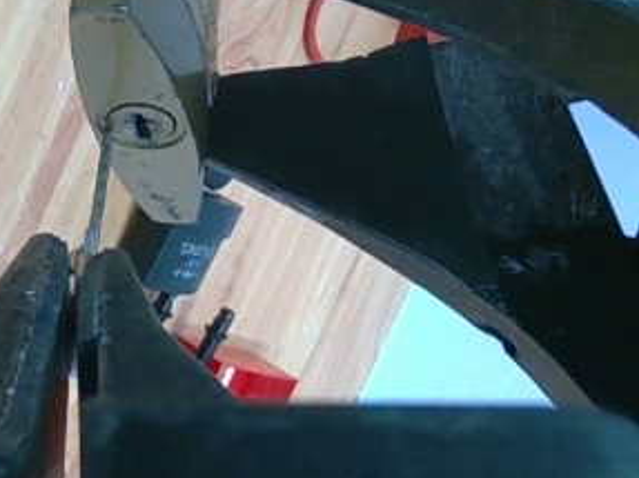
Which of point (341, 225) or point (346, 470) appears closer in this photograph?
point (346, 470)

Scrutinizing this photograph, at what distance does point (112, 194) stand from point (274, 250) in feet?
0.530

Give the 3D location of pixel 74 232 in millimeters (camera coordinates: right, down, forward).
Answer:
(-104, -2, 397)

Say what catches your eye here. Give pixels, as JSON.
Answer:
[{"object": "silver key", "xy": [99, 190]}]

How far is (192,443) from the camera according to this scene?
3.4 centimetres

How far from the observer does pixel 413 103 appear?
7.73 inches

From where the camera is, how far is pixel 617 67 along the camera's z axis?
105 mm

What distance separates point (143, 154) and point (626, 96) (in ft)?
0.284

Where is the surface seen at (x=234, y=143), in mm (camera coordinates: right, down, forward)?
(-17, -19, 195)

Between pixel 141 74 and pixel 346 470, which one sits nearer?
pixel 346 470

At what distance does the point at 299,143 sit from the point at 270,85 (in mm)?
16

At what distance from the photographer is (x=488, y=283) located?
0.178 metres

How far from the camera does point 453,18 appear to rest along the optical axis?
0.388 ft

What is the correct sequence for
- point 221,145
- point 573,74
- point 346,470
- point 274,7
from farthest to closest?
point 274,7
point 221,145
point 573,74
point 346,470

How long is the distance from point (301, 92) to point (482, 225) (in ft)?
0.149

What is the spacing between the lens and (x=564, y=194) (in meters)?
0.187

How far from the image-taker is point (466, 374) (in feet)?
2.488

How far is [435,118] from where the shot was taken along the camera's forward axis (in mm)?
194
